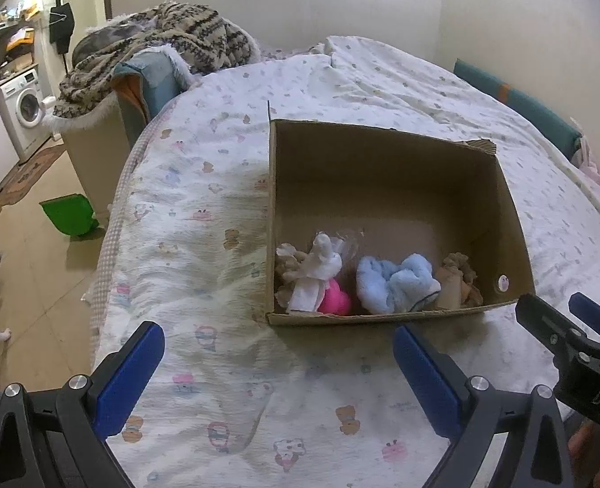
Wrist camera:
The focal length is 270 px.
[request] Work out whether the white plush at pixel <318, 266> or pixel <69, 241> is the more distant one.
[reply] Pixel <69, 241>.
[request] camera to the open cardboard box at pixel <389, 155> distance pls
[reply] Approximately 28.8 cm.
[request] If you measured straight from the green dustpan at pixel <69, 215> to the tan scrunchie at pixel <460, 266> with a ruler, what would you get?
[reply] Approximately 121.6 cm.
